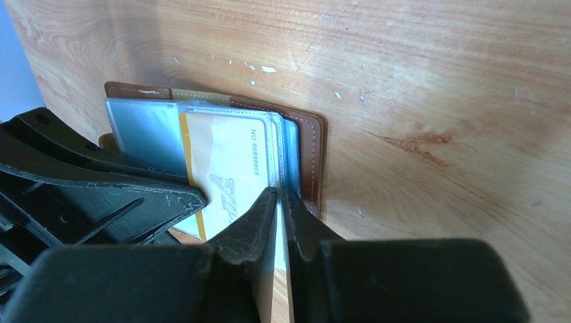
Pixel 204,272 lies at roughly 4 centimeters from the camera.
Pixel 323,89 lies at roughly 12 centimeters from the camera.
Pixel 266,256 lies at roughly 9 centimeters from the camera.
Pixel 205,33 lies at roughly 15 centimeters from the camera.
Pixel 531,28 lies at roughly 7 centimeters from the camera.
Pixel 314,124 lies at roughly 12 centimeters from the camera.
